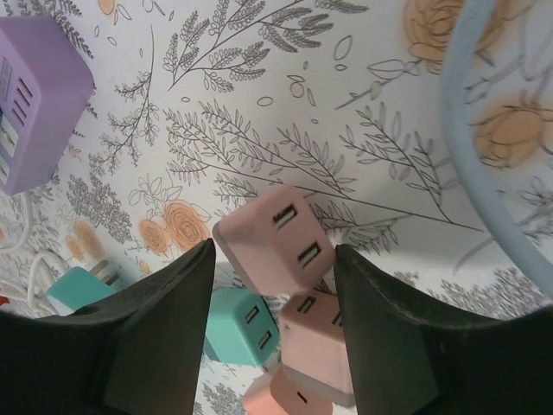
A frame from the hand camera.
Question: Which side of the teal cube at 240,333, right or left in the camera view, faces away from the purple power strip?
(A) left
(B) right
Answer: B

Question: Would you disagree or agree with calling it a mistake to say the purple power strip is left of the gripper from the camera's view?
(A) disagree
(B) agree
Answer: A

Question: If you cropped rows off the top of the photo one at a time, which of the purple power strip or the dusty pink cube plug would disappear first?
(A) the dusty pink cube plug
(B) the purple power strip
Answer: B

